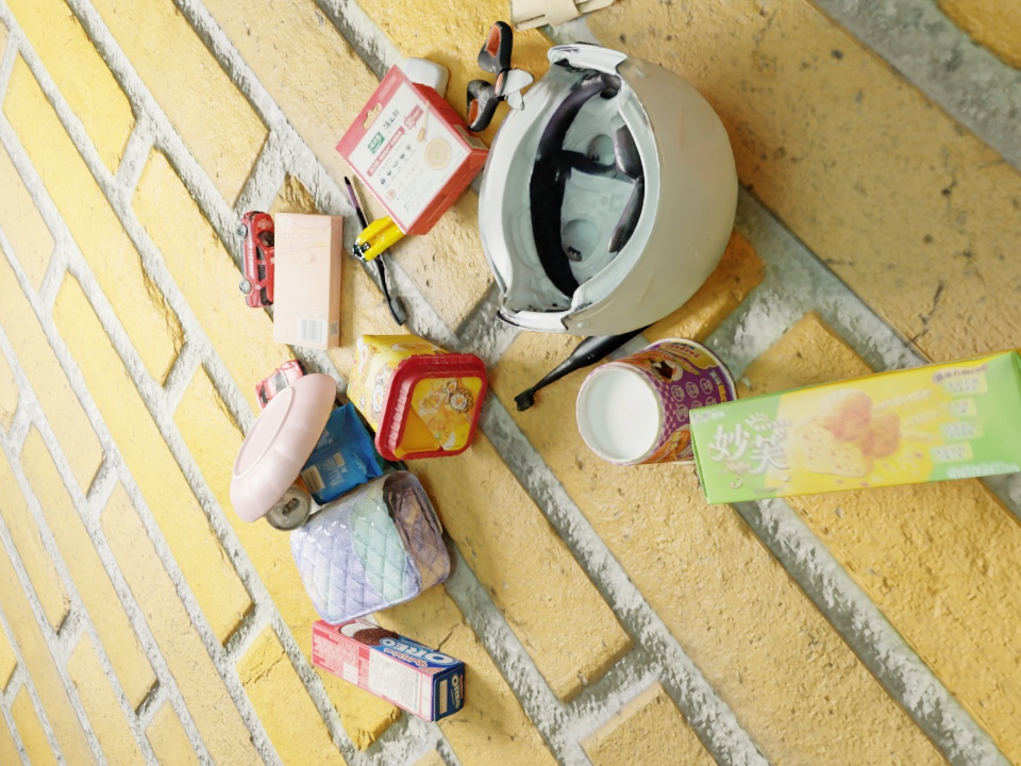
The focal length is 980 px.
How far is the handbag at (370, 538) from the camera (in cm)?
110.7
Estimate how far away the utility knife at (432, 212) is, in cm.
102.8
